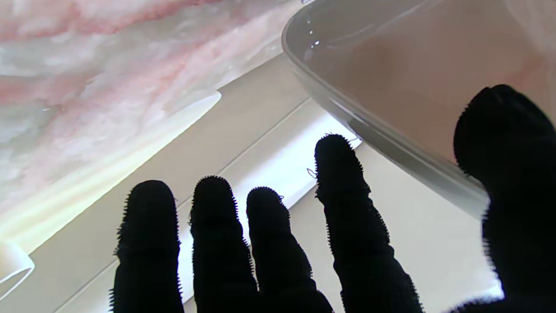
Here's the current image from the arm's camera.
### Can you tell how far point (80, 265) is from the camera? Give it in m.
Looks like 0.31 metres.

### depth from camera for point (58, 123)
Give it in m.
0.26 metres from the camera.

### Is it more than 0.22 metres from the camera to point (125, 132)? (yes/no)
Yes.

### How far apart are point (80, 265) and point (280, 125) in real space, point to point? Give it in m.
Best guess: 0.24 metres.

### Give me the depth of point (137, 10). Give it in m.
Around 0.21 metres.

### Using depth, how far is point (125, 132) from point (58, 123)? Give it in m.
Just about 0.07 metres.

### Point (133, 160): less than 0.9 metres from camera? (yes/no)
Yes.

